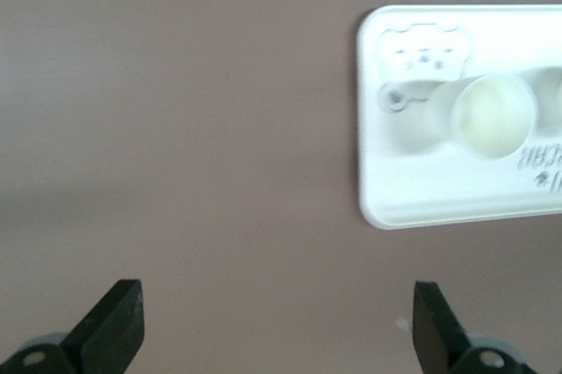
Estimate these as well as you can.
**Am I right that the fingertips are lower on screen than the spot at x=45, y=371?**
no

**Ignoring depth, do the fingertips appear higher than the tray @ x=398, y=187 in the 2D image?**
no

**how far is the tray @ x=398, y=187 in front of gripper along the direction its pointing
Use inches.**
12.1 inches

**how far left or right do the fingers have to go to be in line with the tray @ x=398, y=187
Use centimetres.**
right: 10.4 centimetres

